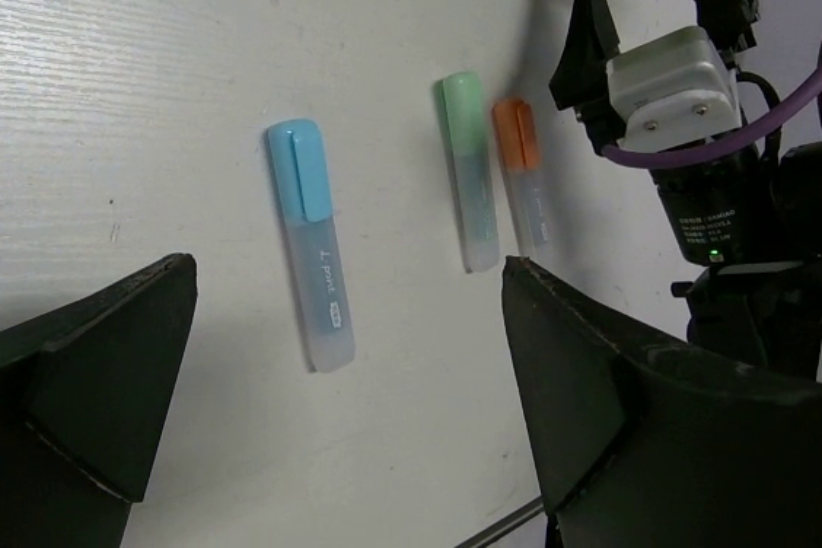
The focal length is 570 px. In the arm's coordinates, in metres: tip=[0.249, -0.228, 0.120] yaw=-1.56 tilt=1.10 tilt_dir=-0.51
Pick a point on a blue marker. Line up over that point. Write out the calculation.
Blue marker: pixel (298, 153)
Going straight down, the gripper lands at: (168, 246)
Offset right in the image ≈ 0.049 m
Offset up in the image ≈ 0.038 m
Image right, in the arm's axes = (cos(yaw), sin(yaw)) = (cos(-1.56), sin(-1.56)) = (0.011, -1.000)
Image up, in the arm's axes = (-sin(yaw), cos(yaw)) = (1.000, 0.011)
Move = offset right · image right + offset up · image up = 0.049 · (0.011, -1.000) + 0.038 · (1.000, 0.011) = (0.039, -0.049) m
New position = tip + move = (0.249, -0.228) + (0.039, -0.049) = (0.288, -0.277) m
Length of the move = √(0.039² + (-0.049)²) = 0.063 m
Lined up before moving (within 0.02 m)? 0.063 ≥ 0.02, so no
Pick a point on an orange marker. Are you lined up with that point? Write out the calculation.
Orange marker: pixel (512, 114)
Going straight down, the gripper lands at: (168, 246)
Offset right in the image ≈ 0.212 m
Offset up in the image ≈ 0.073 m
Image right, in the arm's axes = (cos(yaw), sin(yaw)) = (cos(-1.56), sin(-1.56)) = (0.011, -1.000)
Image up, in the arm's axes = (-sin(yaw), cos(yaw)) = (1.000, 0.011)
Move = offset right · image right + offset up · image up = 0.212 · (0.011, -1.000) + 0.073 · (1.000, 0.011) = (0.075, -0.211) m
New position = tip + move = (0.249, -0.228) + (0.075, -0.211) = (0.324, -0.439) m
Length of the move = √(0.075² + (-0.211)²) = 0.224 m
Lined up (within 0.02 m)? 0.224 ≥ 0.02, so no
